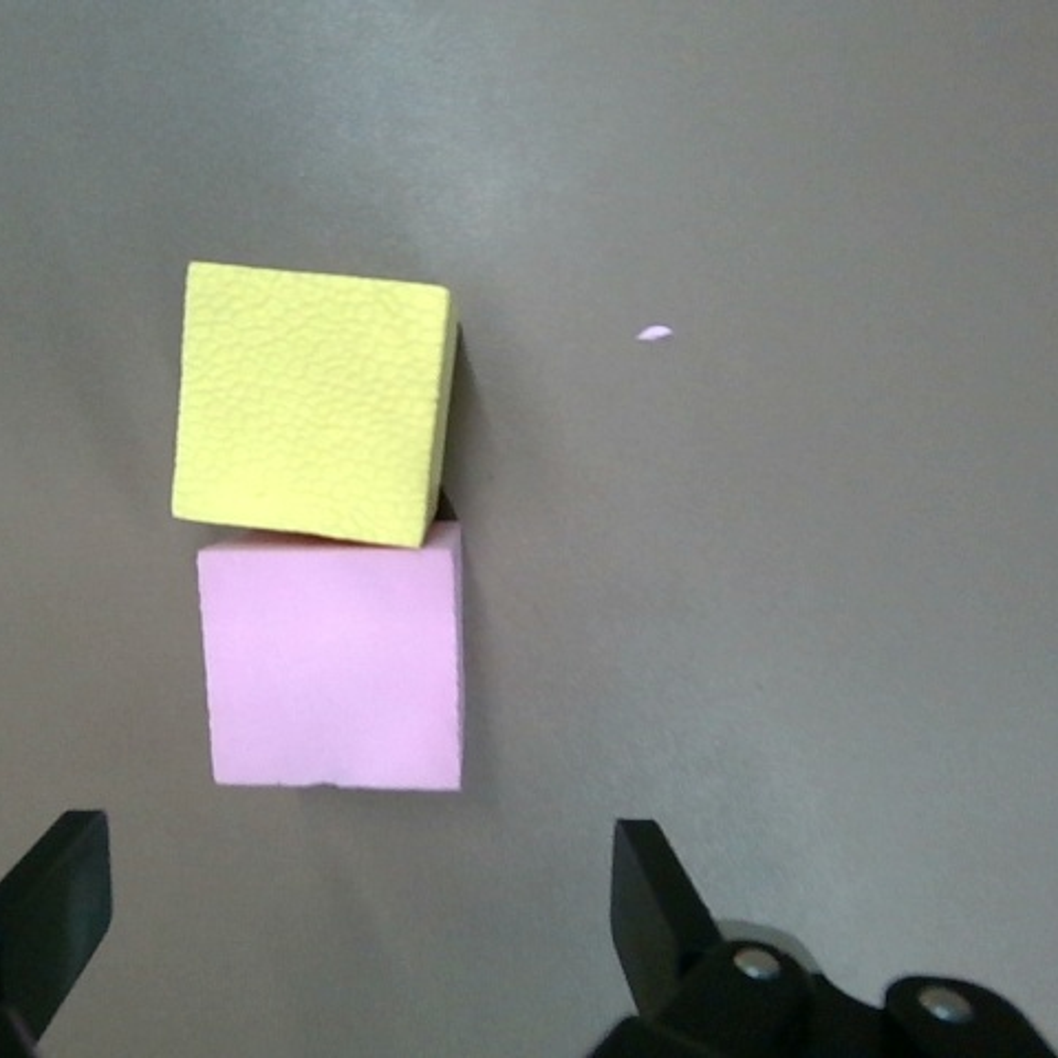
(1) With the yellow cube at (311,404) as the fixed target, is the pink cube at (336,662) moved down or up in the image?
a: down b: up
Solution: b: up
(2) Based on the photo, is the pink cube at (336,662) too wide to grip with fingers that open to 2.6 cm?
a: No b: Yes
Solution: b: Yes
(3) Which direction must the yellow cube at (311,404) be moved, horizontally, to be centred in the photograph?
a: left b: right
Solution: b: right
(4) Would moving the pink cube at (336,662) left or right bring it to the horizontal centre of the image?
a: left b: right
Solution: b: right
